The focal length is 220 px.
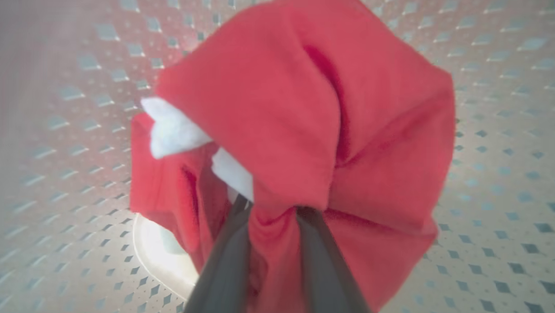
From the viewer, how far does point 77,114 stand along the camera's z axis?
15.7 cm

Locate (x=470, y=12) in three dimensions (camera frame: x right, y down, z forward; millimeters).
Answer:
(187, -139, 199)

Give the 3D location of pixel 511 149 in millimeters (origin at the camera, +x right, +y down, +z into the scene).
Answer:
(232, -7, 208)

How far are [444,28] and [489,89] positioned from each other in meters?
0.076

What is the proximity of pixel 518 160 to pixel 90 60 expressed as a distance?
1.258ft

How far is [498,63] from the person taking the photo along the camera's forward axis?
0.204 meters

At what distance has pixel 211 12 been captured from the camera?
178mm

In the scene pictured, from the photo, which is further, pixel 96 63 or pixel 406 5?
pixel 406 5

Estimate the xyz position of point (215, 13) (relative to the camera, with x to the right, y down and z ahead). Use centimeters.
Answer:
(-5.2, -11.9, 17.8)

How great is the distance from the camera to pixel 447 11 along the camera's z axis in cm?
19.7

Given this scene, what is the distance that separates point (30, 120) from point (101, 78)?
8.4 cm

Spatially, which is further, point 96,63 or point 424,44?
point 424,44

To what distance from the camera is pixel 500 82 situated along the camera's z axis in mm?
206

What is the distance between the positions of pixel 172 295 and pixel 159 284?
0.050ft

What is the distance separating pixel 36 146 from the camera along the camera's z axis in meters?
0.172

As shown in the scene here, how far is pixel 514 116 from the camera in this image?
208 millimetres

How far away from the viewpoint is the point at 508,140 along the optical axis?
209 millimetres

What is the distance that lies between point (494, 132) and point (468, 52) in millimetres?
83

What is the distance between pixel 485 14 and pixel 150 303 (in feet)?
1.340

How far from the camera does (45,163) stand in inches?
6.72
